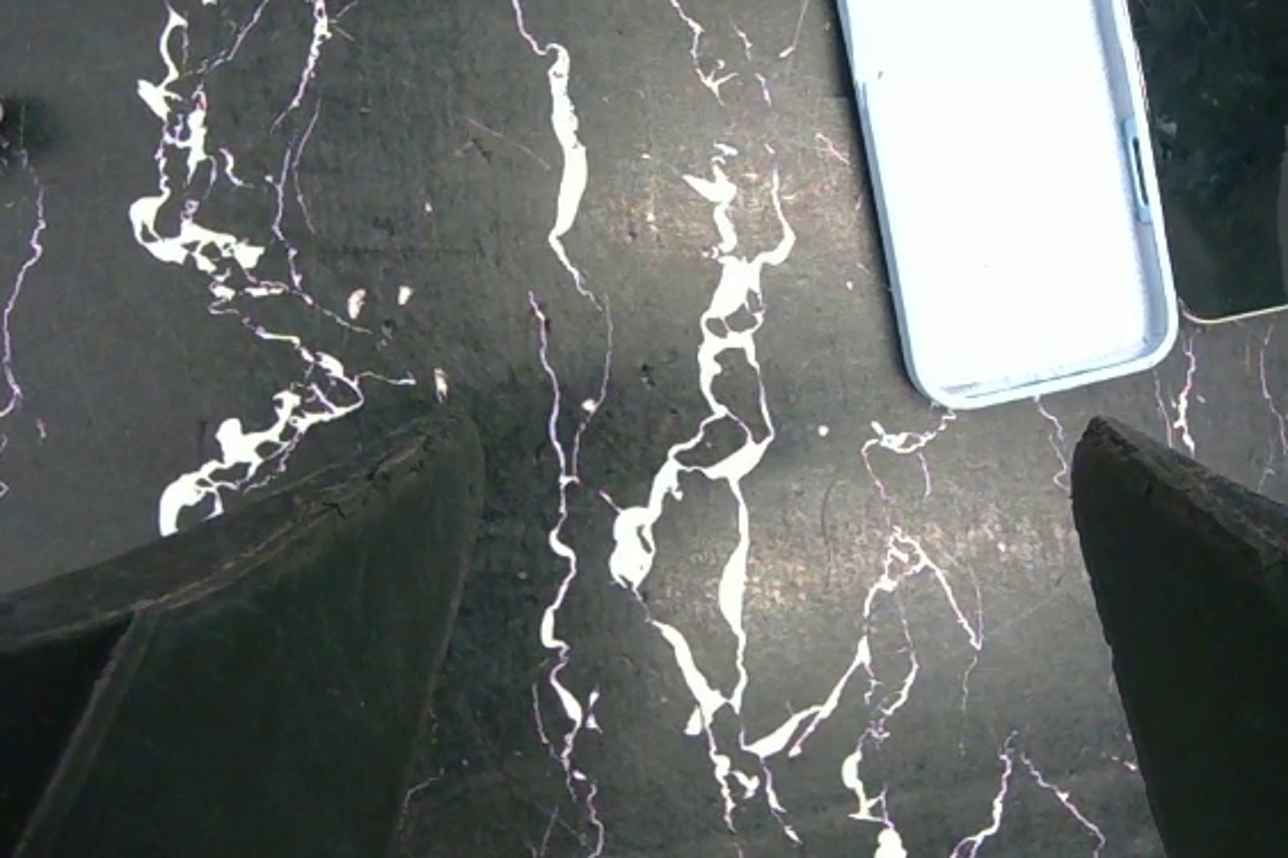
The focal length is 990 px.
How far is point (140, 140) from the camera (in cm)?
23.5
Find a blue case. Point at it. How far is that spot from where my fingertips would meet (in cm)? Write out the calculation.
Where the fingertips would meet: pixel (773, 436), depth ≈ 14.9 cm
Blue case: pixel (991, 56), depth ≈ 26.7 cm
Forward = object depth − fingertip depth = 26.7 − 14.9 = 11.8 cm
Right of the fingertips ≈ 5.7 cm
Down from the fingertips ≈ -8.9 cm
Distance = √(forward² + right² + down²) = √(11.8² + 5.7² + (-8.9)²) = 15.8 cm
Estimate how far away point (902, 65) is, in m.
0.26
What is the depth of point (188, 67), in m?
0.24
